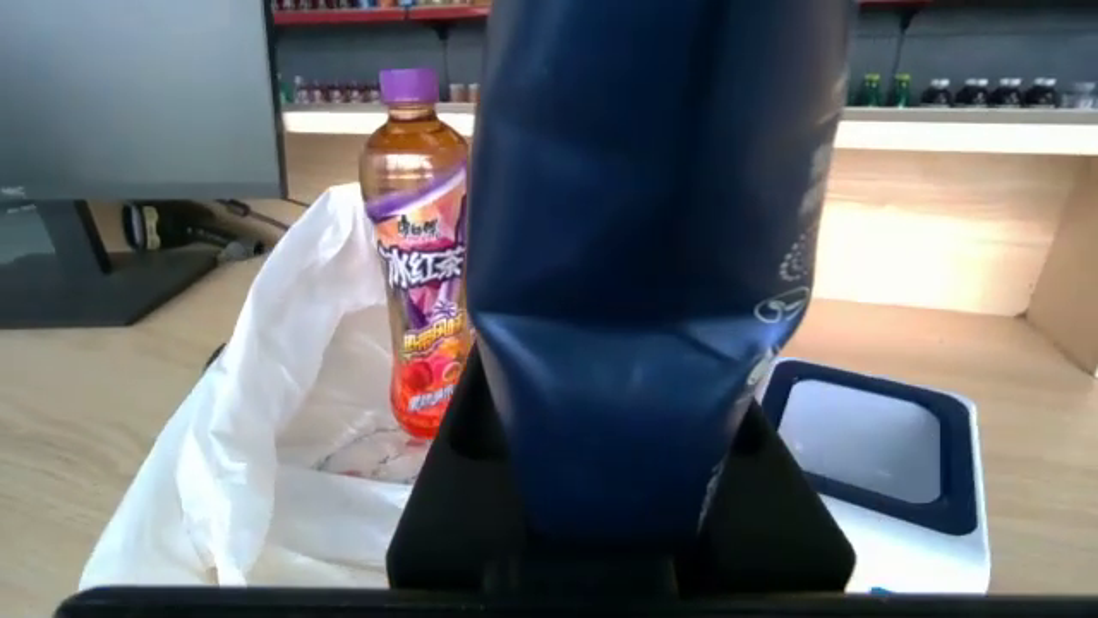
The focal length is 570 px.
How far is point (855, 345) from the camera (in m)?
0.490
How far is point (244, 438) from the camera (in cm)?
28.5
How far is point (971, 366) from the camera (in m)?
0.455
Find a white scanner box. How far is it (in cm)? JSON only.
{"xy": [879, 435], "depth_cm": 26.6}
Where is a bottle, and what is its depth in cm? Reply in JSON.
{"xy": [417, 151], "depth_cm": 29.9}
